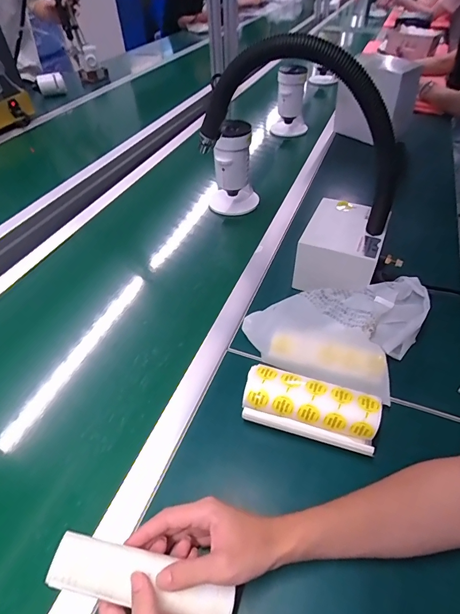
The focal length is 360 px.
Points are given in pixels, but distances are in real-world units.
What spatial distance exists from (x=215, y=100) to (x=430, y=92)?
35.96 inches

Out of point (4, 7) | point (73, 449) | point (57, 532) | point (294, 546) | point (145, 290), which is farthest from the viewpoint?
point (4, 7)

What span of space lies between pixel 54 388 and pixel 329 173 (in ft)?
3.618

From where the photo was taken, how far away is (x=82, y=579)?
31.0 centimetres

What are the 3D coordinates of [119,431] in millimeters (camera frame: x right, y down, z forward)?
(-148, 166, 486)

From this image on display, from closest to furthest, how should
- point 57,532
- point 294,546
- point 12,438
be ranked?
point 294,546 → point 57,532 → point 12,438

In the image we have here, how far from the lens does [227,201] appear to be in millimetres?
885

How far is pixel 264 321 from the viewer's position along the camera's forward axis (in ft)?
1.870

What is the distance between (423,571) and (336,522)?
3.89 inches

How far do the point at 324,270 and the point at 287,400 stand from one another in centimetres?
25.2

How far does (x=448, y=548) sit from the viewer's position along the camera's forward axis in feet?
1.174

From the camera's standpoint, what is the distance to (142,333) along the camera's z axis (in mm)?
604

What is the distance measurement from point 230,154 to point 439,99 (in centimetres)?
79.9

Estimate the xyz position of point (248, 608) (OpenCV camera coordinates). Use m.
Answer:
(0.018, 0.293, 0.353)

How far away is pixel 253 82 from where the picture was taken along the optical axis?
1366 mm

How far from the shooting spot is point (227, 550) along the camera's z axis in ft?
1.055

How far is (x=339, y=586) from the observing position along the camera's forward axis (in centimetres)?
36.2

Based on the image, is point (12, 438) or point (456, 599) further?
point (12, 438)

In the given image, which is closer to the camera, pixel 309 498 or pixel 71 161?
pixel 309 498

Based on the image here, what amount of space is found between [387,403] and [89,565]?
1.285ft

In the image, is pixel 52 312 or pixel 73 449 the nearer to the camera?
pixel 73 449

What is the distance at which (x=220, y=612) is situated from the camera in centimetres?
32.3

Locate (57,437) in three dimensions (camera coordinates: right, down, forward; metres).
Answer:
(-0.234, 0.178, 0.495)
